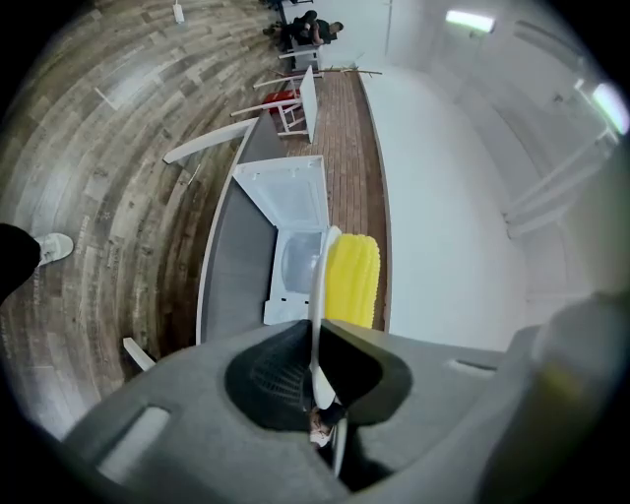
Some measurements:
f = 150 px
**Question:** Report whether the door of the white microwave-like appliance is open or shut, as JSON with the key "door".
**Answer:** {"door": "open"}

**Question:** Guess how far the spot at pixel [424, 298] is from the lens. Answer in millimeters. Roughly is fine.
**Answer:** 840 mm

**Question:** What's the camera depth reading for the spot at pixel [271, 198], in millimeters? Roughly is fine.
**Answer:** 449 mm

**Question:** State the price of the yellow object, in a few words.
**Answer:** Can't tell from the photo.

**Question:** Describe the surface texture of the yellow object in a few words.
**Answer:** Bumpy, in rows

**Question:** How much farther into the scene does the spot at pixel [304, 142] lie than the spot at pixel [312, 351], in millimeters? Roughly is fine.
**Answer:** 1335 mm

**Question:** Can you tell me whether the spot at pixel [251, 164] or the corn at [353, 280] is closer to the camera?
**Answer:** the corn at [353, 280]

